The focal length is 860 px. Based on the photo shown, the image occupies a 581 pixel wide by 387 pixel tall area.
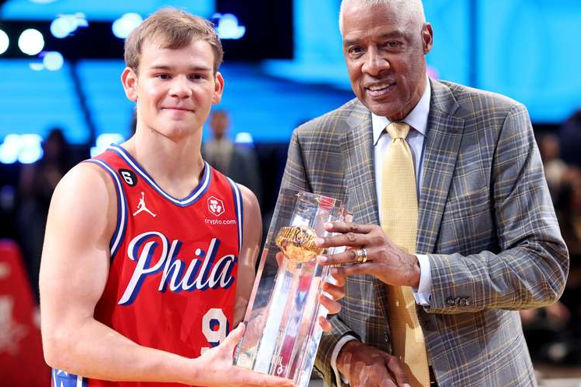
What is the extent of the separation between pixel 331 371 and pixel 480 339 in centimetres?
39

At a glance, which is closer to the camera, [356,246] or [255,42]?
[356,246]

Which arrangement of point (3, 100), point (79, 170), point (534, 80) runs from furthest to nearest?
point (534, 80) → point (3, 100) → point (79, 170)

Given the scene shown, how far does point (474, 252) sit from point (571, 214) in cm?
521

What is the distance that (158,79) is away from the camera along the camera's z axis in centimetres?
196

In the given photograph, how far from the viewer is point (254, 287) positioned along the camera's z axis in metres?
1.98

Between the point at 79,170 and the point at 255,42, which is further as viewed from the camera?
the point at 255,42

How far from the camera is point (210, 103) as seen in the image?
2.05 m

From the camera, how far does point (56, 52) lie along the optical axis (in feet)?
22.8

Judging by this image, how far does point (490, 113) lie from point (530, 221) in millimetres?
307

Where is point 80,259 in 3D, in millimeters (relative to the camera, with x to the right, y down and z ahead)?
(-447, 141, 1828)

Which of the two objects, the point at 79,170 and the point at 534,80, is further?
the point at 534,80

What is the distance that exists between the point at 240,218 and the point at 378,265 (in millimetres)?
398

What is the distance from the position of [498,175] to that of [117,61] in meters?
5.36

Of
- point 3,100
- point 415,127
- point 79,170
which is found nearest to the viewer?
point 79,170

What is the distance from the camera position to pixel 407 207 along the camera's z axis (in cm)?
215

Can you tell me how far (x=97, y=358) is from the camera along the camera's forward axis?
1.81 m

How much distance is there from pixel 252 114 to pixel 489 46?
255 cm

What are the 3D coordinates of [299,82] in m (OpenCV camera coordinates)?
(0.08, -1.00, 7.73)

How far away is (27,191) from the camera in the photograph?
692cm

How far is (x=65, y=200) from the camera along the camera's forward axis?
1847 mm

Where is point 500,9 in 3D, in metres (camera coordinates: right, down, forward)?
(2.08, -1.82, 8.50)

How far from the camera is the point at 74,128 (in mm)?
7204
